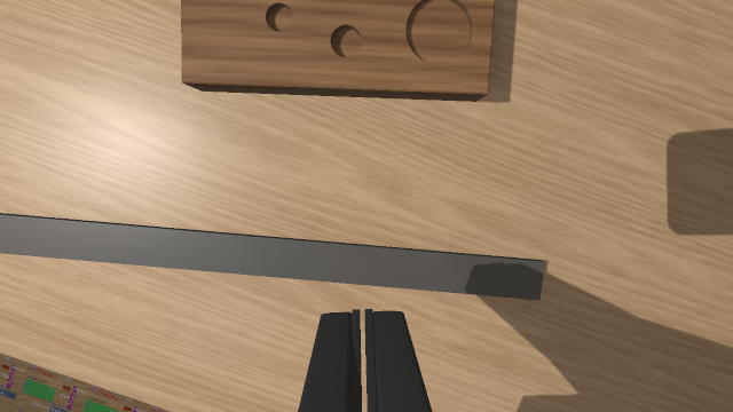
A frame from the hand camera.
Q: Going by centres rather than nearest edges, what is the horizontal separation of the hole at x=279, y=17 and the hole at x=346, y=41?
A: 2.4 centimetres.
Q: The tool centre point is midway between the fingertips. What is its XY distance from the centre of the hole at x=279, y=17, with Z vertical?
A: 9.4 centimetres.
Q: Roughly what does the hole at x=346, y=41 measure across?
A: 1.1 centimetres.
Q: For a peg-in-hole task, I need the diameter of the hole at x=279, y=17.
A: 0.9 centimetres.
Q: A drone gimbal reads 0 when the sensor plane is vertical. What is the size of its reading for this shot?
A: 84 degrees.
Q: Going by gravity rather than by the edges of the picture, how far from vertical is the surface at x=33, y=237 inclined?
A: 90 degrees.
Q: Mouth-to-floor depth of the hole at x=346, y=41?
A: 0.5 centimetres.
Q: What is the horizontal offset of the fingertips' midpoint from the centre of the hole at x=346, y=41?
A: 8.1 centimetres.
